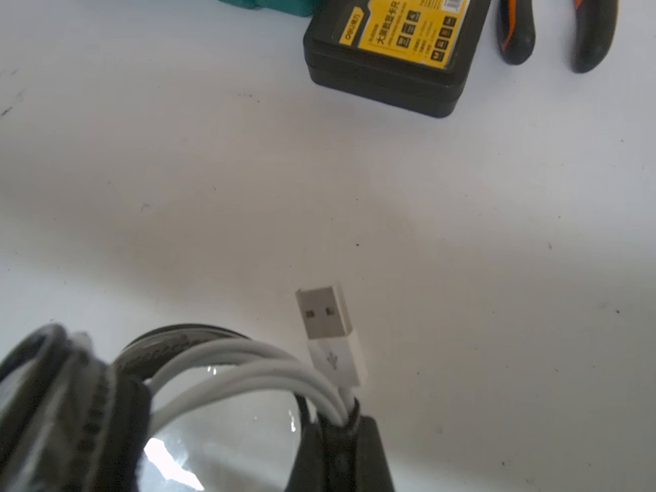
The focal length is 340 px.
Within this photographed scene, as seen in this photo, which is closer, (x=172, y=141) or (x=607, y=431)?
(x=607, y=431)

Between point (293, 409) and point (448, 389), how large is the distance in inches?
2.84

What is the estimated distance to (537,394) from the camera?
0.486 ft

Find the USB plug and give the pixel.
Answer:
(327,321)

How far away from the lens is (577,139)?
0.181 m

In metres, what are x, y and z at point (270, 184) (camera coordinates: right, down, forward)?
(-0.032, -0.032, 0.191)

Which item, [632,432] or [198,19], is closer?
[632,432]

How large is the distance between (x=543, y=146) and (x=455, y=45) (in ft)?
0.228

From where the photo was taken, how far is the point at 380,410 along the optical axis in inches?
6.00

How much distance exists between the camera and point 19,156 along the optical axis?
0.215 metres

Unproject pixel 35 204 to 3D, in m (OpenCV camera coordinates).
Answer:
(-0.177, -0.023, 0.203)

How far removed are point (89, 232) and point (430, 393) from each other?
0.202 m

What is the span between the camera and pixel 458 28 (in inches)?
7.00

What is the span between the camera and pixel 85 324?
178 mm

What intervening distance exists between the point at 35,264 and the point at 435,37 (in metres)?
0.250

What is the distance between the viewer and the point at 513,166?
0.180 meters

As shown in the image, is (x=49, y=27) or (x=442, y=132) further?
(x=49, y=27)

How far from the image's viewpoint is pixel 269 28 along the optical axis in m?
0.225
